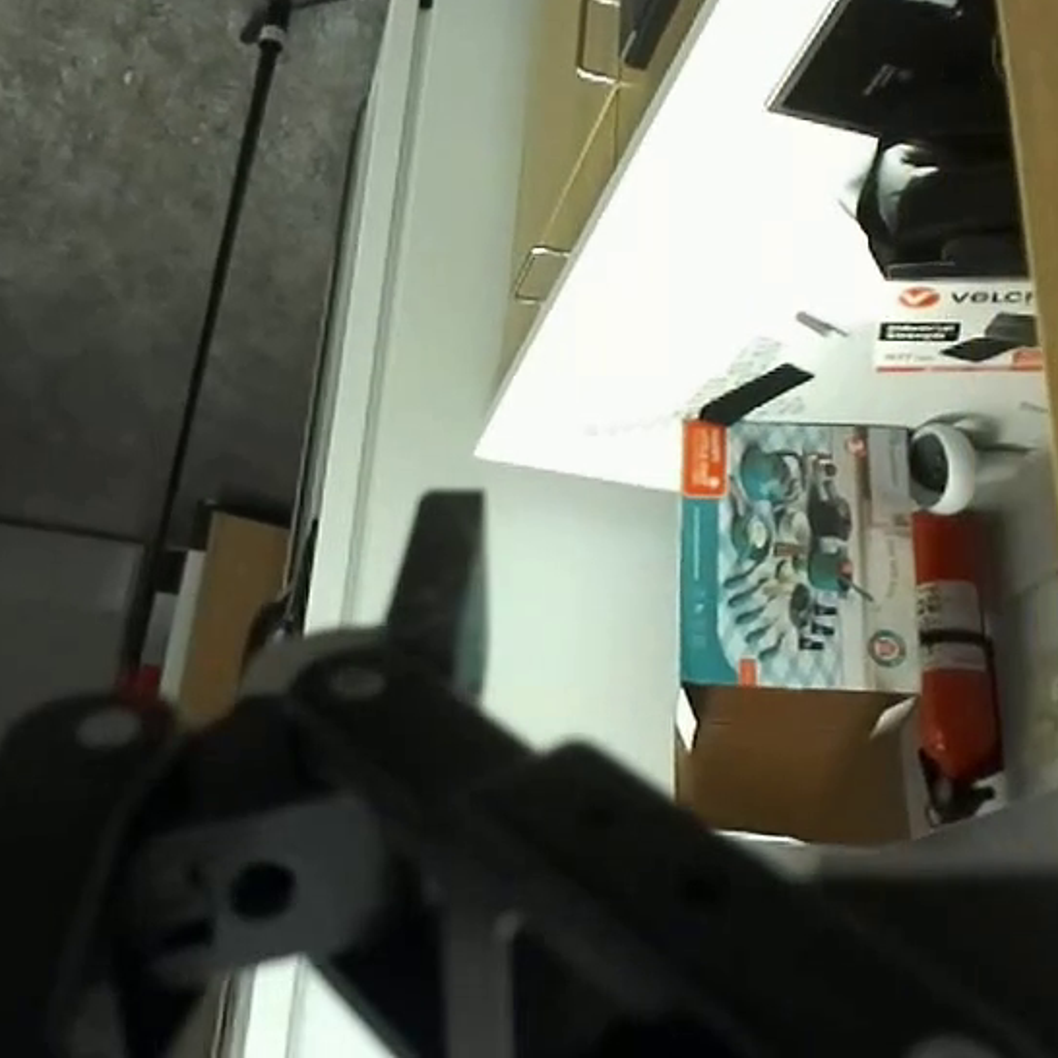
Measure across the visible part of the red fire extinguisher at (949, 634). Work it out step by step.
Physical span: about 28.4 cm
Opposite edges: (940, 516), (962, 783)
Span in the image = sqrt((962 - 940)^2 + (783 - 516)^2) = 268 px
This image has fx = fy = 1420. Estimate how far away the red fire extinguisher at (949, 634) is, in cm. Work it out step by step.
Distance from the camera = focal length * physical span / span in the image = 1420 * 28.4 / 268 = 150.5 cm
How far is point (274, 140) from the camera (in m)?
2.667
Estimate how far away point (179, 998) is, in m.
0.112
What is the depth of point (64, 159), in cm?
284.8
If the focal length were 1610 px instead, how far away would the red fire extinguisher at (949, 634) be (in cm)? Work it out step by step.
Distance from the camera = focal length * physical span / span in the image = 1610 * 28.4 / 268 = 170.6 cm
